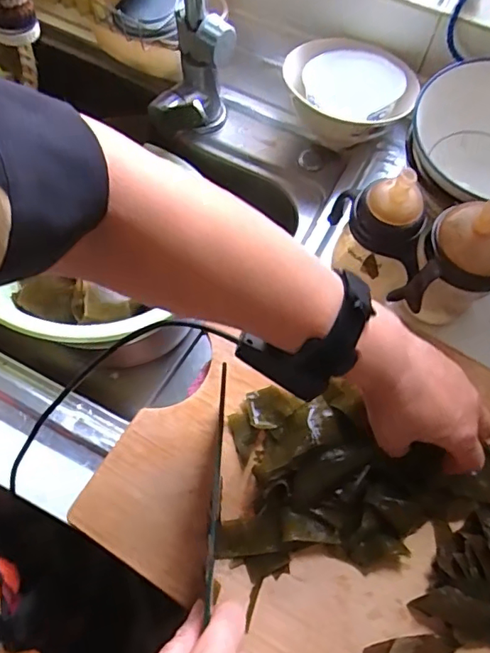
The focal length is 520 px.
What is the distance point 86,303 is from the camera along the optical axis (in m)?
0.521

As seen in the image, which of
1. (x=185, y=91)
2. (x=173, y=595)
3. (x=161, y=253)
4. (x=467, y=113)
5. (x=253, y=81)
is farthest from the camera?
(x=253, y=81)

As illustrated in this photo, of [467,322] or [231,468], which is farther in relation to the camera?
[467,322]

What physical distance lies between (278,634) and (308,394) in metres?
0.195

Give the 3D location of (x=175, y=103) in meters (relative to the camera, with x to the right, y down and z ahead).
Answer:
(-0.074, -0.235, 0.548)

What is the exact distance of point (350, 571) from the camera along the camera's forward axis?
423 mm

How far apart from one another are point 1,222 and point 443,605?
1.349 feet

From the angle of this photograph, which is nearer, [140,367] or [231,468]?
[231,468]

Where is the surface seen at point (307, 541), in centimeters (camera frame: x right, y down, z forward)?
(5.1, 17.8, 42.7)

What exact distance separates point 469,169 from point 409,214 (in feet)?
0.605

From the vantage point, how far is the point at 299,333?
1.005 ft

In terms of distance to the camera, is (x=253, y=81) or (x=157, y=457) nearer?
(x=157, y=457)

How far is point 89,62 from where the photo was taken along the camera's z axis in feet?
2.260

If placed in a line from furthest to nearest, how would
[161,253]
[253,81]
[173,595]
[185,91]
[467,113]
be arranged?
[253,81], [185,91], [467,113], [173,595], [161,253]

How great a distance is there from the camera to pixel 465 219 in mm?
427

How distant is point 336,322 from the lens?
309 millimetres

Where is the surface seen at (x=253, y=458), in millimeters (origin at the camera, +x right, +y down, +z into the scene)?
(8, 115, 453)

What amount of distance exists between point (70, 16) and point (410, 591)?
747 mm

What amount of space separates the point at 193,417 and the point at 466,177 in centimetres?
38.9

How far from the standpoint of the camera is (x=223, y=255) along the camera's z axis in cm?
25.3

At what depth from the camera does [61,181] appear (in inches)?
7.92

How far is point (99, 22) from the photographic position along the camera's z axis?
1.840 ft
